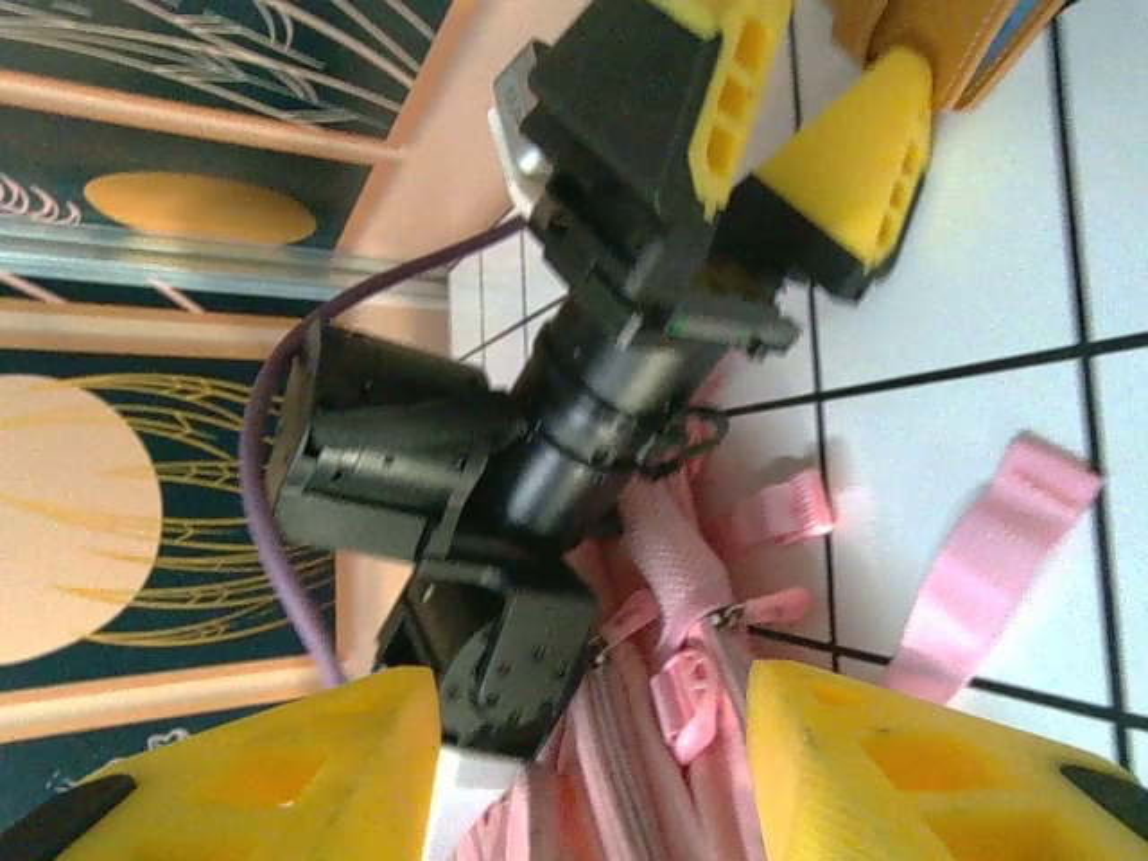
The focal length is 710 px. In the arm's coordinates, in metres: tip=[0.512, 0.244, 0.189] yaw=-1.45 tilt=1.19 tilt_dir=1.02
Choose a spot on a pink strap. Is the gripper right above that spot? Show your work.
Pink strap: at (978, 558)
Spot straight below the gripper: right of the image
Error right in the image ≈ -0.059 m
Error up in the image ≈ 0.014 m
Image right, in the arm's axes = (cos(yaw), sin(yaw)) = (cos(-1.45), sin(-1.45)) = (0.121, -0.993)
Image up, in the arm's axes = (-sin(yaw), cos(yaw)) = (0.993, 0.121)
Move = error right * image right + error up * image up = -0.059 * (0.121, -0.993) + 0.014 * (0.993, 0.121) = (0.007, 0.060) m
New position = tip + move = (0.512, 0.244) + (0.007, 0.060) = (0.519, 0.304) m
Distance to move = sqrt(0.007^2 + 0.060^2) = 0.060 m
Lined up (within 0.02 m)? 0.060 >= 0.02, so no
